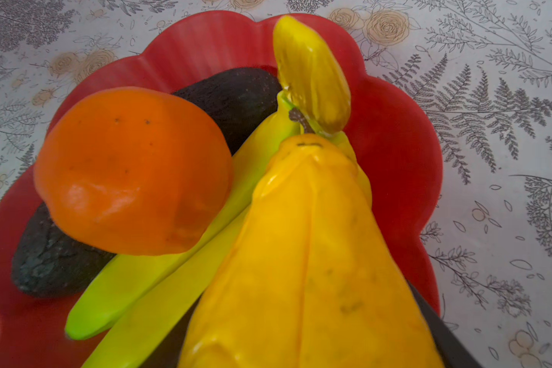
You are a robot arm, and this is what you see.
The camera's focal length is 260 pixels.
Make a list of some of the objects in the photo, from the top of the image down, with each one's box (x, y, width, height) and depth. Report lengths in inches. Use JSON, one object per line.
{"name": "yellow banana bunch", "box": [65, 16, 290, 324], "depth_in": 3.3}
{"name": "dark green avocado", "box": [173, 68, 109, 86], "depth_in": 6.4}
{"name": "orange plastic fruit", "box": [34, 87, 198, 168], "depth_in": 3.7}
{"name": "dark green avocado", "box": [11, 203, 104, 95], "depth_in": 5.1}

